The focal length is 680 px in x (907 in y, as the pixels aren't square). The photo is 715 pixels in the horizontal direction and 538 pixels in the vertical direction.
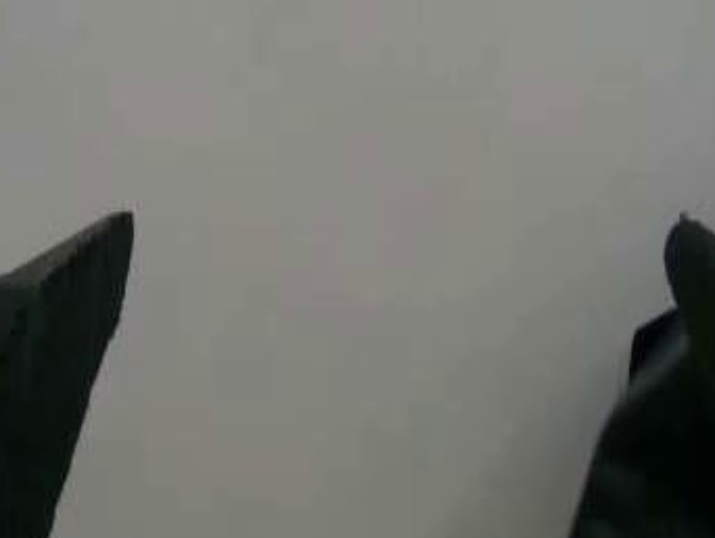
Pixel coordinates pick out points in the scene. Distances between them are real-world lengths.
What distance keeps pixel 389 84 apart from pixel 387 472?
0.215m

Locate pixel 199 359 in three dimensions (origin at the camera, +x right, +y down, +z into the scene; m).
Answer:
(-0.119, 0.051, 0.512)

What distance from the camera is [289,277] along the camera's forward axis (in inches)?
19.78

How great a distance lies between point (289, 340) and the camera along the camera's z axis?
0.506 m

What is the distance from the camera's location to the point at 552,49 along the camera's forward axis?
1.565ft

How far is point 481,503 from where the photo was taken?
50.7 cm

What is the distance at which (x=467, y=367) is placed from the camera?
499 mm

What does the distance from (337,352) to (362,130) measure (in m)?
0.124

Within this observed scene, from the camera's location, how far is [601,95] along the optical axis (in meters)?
0.477

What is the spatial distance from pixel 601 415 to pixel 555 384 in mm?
37

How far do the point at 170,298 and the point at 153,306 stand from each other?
0.014 m

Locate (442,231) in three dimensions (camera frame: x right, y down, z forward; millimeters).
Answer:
(62, -21, 492)

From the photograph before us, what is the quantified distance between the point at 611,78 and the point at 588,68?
0.056 ft

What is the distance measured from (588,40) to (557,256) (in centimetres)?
11.6

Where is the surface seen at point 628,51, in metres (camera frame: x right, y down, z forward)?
(0.191, -0.115, 0.474)

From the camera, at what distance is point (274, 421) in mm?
512

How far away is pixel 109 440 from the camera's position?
0.522 m

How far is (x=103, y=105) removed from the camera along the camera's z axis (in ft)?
1.640
